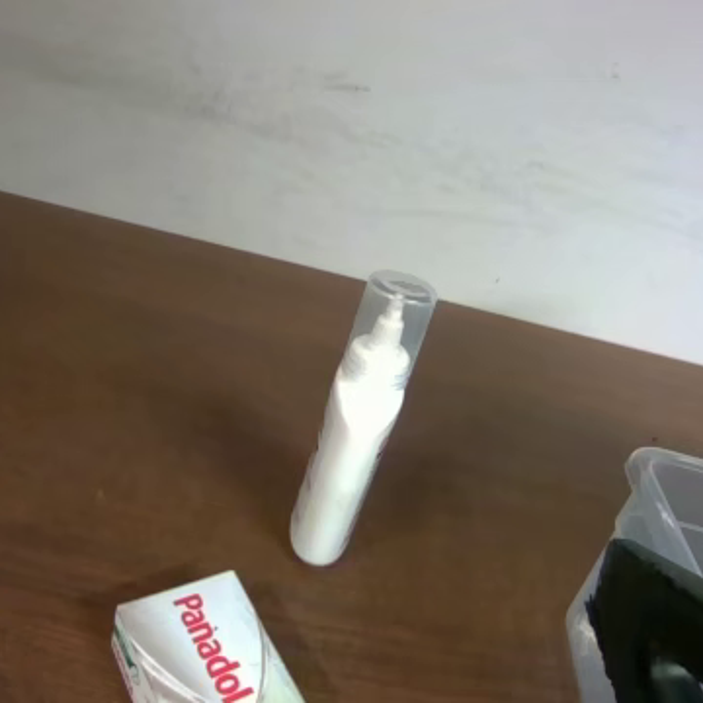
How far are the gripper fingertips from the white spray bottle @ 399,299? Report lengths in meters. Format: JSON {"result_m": 0.175}
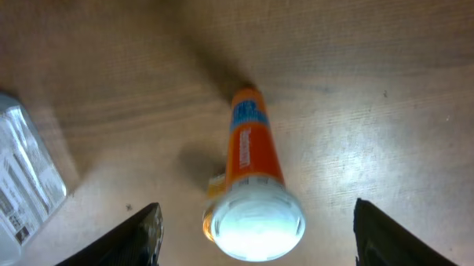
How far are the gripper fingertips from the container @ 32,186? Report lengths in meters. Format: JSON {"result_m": 0.203}
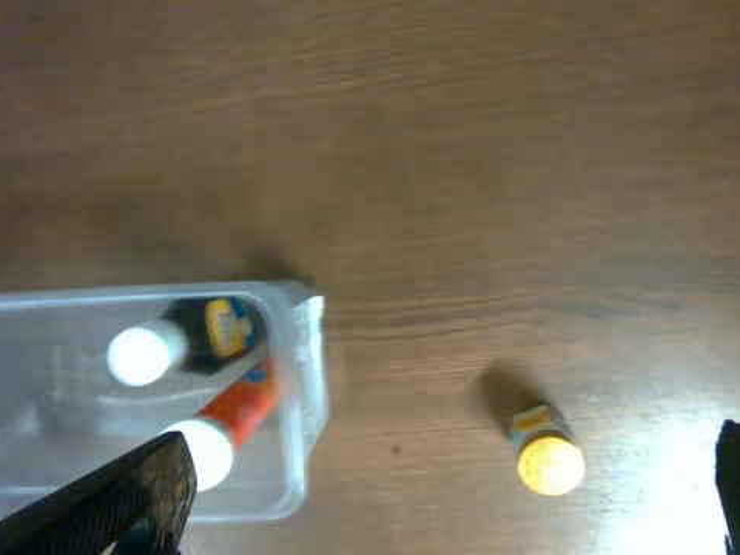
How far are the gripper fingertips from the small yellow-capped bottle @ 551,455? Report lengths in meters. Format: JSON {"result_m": 0.239}
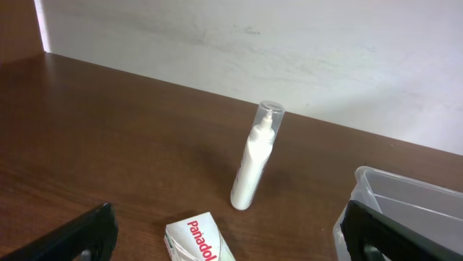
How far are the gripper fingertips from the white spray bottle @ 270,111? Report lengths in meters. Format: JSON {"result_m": 0.176}
